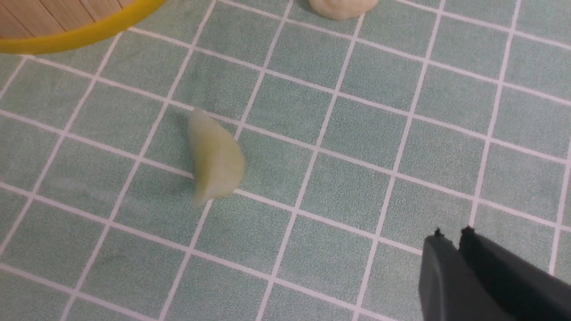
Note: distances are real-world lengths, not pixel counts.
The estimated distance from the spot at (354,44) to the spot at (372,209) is 11.7 cm.
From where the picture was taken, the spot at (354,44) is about 28.1 cm away.
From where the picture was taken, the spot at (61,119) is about 25.9 cm away.
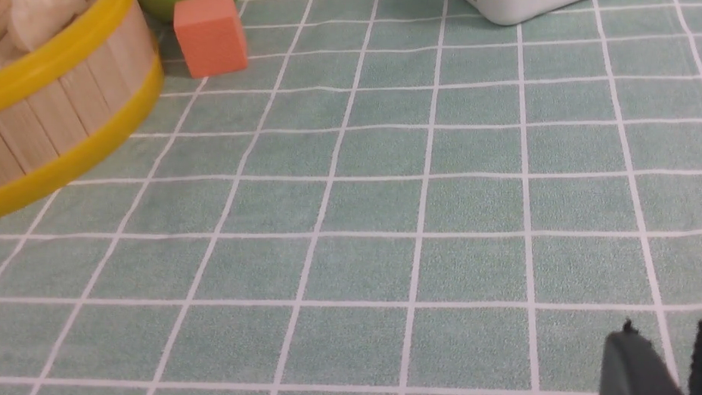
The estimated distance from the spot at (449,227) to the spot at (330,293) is 6.6 cm.
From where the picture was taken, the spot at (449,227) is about 32.4 cm away.
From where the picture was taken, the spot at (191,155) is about 40.1 cm away.
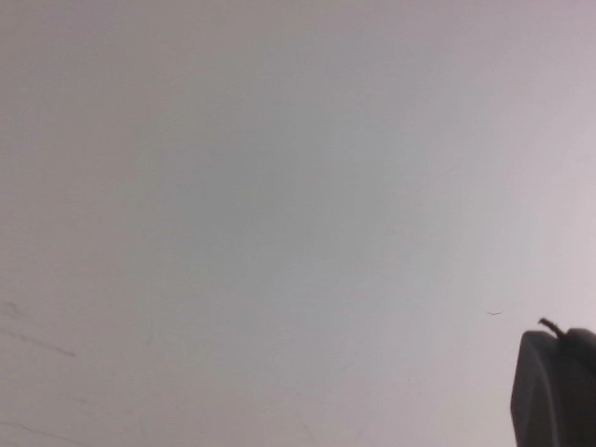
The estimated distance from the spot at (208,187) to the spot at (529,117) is 24.0 cm.
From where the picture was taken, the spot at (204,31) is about 39.5 cm away.
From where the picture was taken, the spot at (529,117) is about 40.5 cm away.
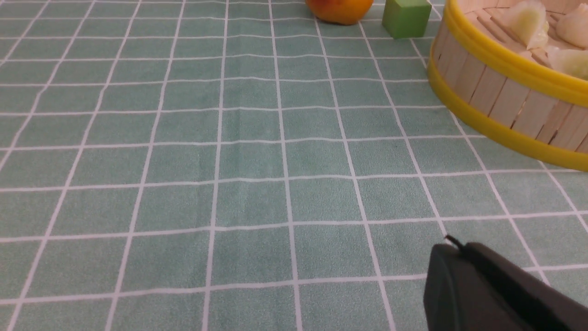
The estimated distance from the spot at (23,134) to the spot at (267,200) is 18.8 cm.
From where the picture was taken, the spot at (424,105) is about 35.2 cm away.
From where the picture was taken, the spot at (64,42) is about 39.8 cm away.
